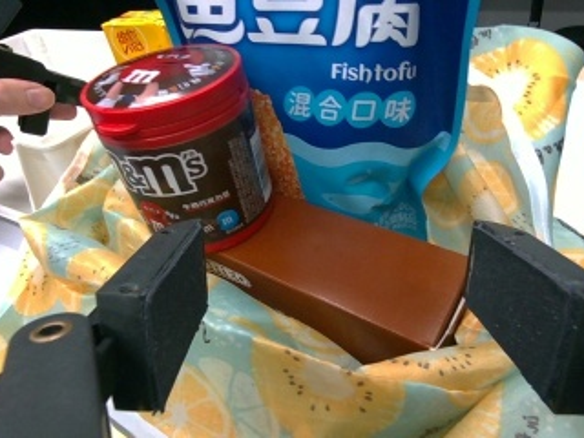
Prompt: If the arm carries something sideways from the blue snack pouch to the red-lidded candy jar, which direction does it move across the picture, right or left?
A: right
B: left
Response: B

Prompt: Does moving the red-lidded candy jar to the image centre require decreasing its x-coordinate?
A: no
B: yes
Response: A

